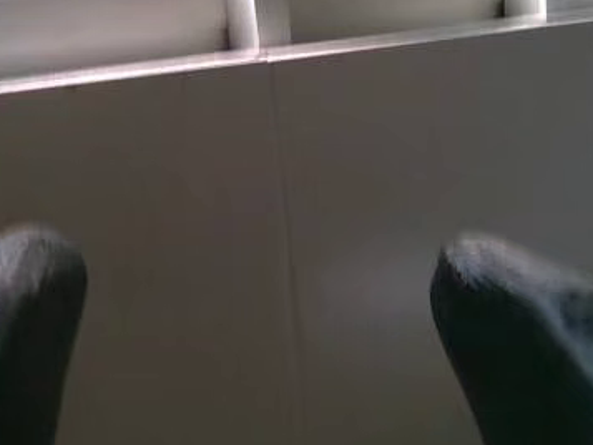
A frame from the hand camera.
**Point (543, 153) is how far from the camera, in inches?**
Measured from the camera, point (543, 153) is 13.8 inches away.

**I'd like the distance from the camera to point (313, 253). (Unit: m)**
The z-distance from the camera to point (313, 253) is 0.287 metres.

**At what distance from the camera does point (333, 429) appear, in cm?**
The camera sees point (333, 429) at a depth of 31.1 centimetres.

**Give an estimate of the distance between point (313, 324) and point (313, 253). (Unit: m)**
The vector from point (313, 324) to point (313, 253) has a length of 0.031 metres.

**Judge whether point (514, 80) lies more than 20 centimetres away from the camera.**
Yes.

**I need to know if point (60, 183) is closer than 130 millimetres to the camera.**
No.

